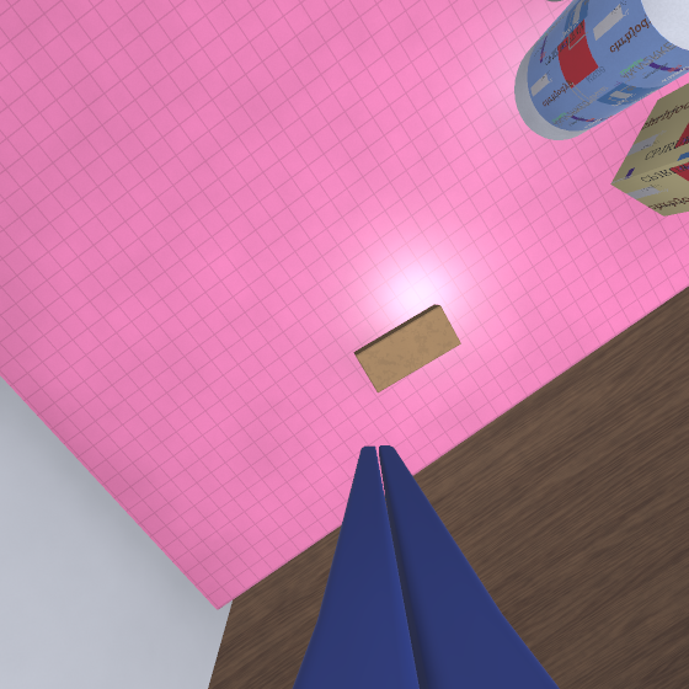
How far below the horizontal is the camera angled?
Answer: 80 deg
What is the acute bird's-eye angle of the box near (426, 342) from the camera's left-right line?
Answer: 31 deg
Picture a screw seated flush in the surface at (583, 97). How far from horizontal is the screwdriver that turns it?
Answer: 0 deg
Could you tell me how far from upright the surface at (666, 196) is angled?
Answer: 0 deg
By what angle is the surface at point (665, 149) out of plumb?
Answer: 0 deg
